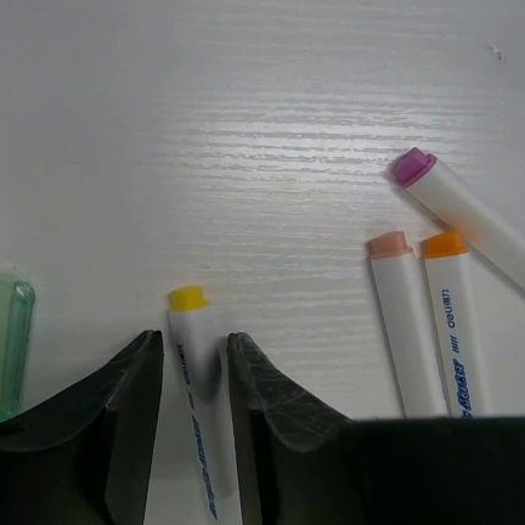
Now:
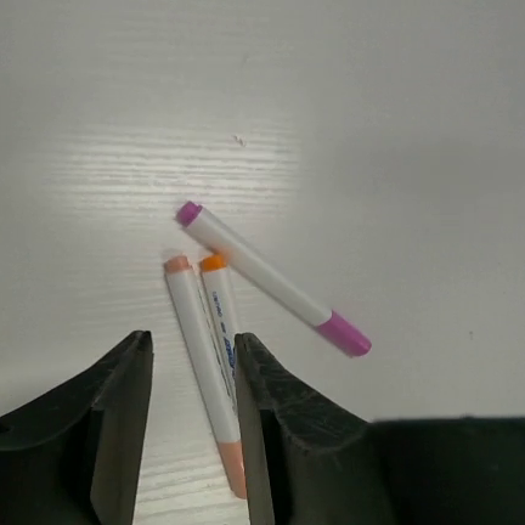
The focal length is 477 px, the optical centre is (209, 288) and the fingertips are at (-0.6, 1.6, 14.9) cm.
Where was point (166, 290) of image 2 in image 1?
[369, 282]
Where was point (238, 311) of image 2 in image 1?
[483, 321]
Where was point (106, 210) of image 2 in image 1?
[285, 161]
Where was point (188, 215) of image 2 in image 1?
[411, 171]
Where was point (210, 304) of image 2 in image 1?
[435, 308]
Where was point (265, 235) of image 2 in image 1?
out of view
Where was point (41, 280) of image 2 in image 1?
[191, 258]
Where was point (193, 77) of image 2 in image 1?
out of view
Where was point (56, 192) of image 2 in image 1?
[215, 133]
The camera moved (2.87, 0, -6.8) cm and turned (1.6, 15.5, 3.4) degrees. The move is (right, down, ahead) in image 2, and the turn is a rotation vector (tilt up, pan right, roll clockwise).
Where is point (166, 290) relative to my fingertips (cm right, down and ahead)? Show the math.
Same point in image 1: (369, 282)
Lens distortion: small
With the camera's turn undone = (369, 282) rotated by (-1.6, -15.5, -3.4) degrees = (234, 290)
Shift in x = 234 − 166 = 68 px
Pixels from centre = 234 − 209 = 25 px
Depth = (focal length × move right − pixels from centre × move ahead) ÷ shift = (477 × 2.87 − 25 × (-6.8)) ÷ 68 = (1368.99 − (-170)) ÷ 68 = 1538.99 ÷ 68 = 22.6 cm
Right of the camera = (x − centre x) × depth ÷ focal length = (166 − 209) × 22.6 ÷ 477 = -2.0 cm
Down from the camera = (y − centre y) × depth ÷ focal length = (290 − 288) × 22.6 ÷ 477 = 0.1 cm
From the fingertips = (right, down, depth) − fingertips = (-2.0, 0.1, 22.6) − (-0.6, 1.6, 14.9) = (-1.4, -1.5, 7.7) cm
Would the fingertips close on that exact spot? no
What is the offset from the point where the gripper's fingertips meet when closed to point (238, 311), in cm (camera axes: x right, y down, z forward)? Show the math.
Same point in image 1: (483, 321)
Lens distortion: small
With the camera's turn undone = (483, 321) rotated by (-1.6, -15.5, -3.4) degrees = (333, 319)
Shift in x = 333 − 238 = 95 px
Pixels from centre = 333 − 209 = 124 px
Depth = (focal length × move right − pixels from centre × move ahead) ÷ shift = (477 × 2.87 − 124 × (-6.8)) ÷ 95 = (1368.99 − (-843.2)) ÷ 95 = 2212.19 ÷ 95 = 23.3 cm
Right of the camera = (x − centre x) × depth ÷ focal length = (238 − 209) × 23.3 ÷ 477 = 1.4 cm
Down from the camera = (y − centre y) × depth ÷ focal length = (311 − 288) × 23.3 ÷ 477 = 1.1 cm
From the fingertips = (right, down, depth) − fingertips = (1.4, 1.1, 23.3) − (-0.6, 1.6, 14.9) = (2.0, -0.5, 8.4) cm
Would the fingertips close on that exact spot? no
